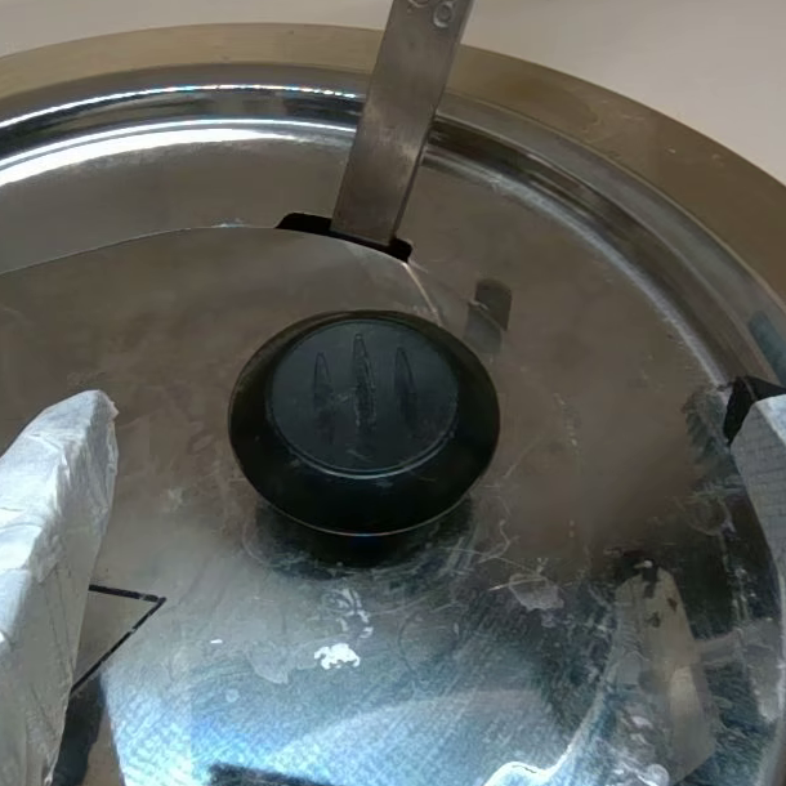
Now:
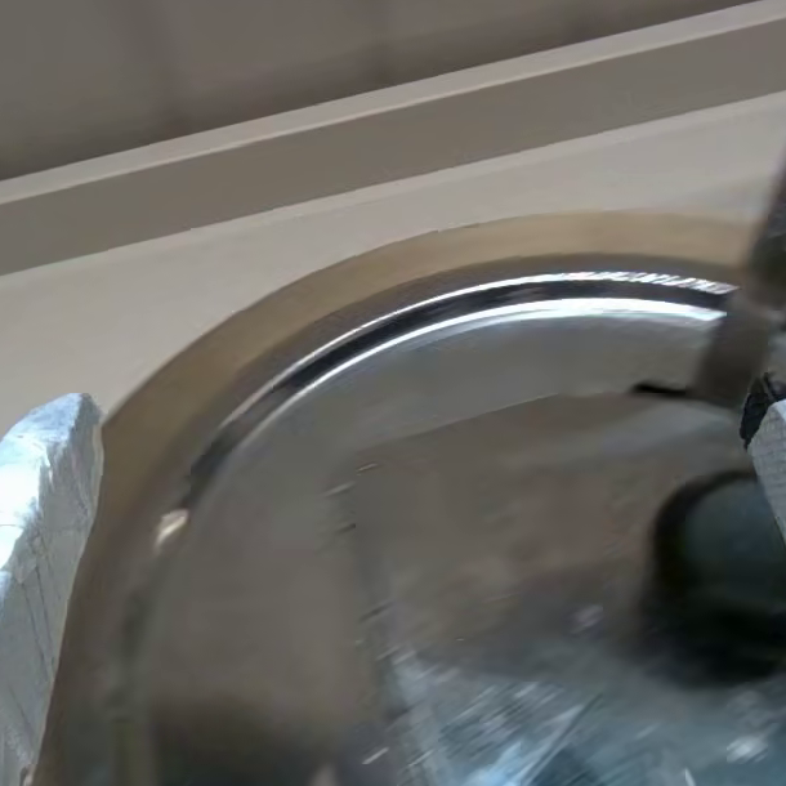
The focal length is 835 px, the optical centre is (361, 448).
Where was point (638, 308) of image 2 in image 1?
[295, 129]
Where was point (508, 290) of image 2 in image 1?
[136, 101]
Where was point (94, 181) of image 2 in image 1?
out of view
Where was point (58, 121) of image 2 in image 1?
out of view
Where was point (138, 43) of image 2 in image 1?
out of view
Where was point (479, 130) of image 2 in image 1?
out of view
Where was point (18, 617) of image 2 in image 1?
on the gripper
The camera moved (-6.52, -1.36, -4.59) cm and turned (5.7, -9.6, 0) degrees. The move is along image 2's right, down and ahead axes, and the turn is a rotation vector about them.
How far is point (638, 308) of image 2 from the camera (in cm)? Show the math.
Match in image 1: (295, 129)
Lens distortion: small
Corrected for the turn = (295, 129) rotated by (-5.7, 9.6, 0) degrees = (435, 221)
Parallax in x = 435 - 638 = -203 px
Pixels from centre = 435 - 361 = 74 px
Depth = (focal length · move right - pixels from centre · move ahead) / parallax = (835 · (-6.52) - 74 · (-4.59)) / (-203) = (-5444.2 - (-339.66)) / (-203) = -5104.54 / (-203) = 25.1 cm
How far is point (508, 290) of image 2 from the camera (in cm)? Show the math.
Match in image 1: (136, 101)
Lens distortion: small
Corrected for the turn = (136, 101) rotated by (-5.7, 9.6, 0) degrees = (286, 204)
Parallax in x = 286 - 508 = -222 px
Pixels from centre = 286 - 361 = -75 px
Depth = (focal length · move right - pixels from centre · move ahead) / parallax = (835 · (-6.52) - (-75) · (-4.59)) / (-222) = (-5444.2 - 344.25) / (-222) = -5788.45 / (-222) = 26.1 cm
